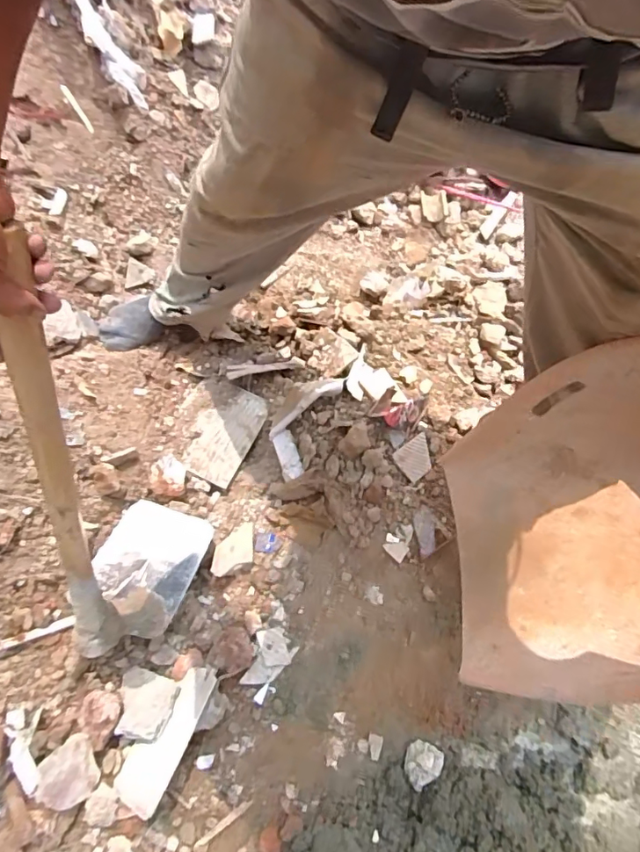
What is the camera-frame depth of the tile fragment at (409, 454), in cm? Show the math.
Edge pixels: (394, 463), (426, 439)
Actual span across the view ~ 7.5 cm
Apparent span = sqrt((426 - 394)**2 + (463 - 439)**2) = 40 px
Focal length ~ 510 px
Depth = focal length * actual span / apparent span = 510 * 7.5 / 40 = 95.6 cm
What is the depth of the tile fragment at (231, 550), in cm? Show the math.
Edge pixels: (252, 523), (213, 576)
Actual span across the view ~ 11.8 cm
Apparent span = sqrt((252 - 213)**2 + (576 - 523)**2) = 66 px
Depth = focal length * actual span / apparent span = 510 * 11.8 / 66 = 91.2 cm
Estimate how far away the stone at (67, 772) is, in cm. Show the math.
Edge pixels: (34, 800), (92, 749)
Actual span across the view ~ 10.6 cm
Apparent span = sqrt((92 - 34)**2 + (800 - 749)**2) = 77 px
Depth = focal length * actual span / apparent span = 510 * 10.6 / 77 = 70.2 cm
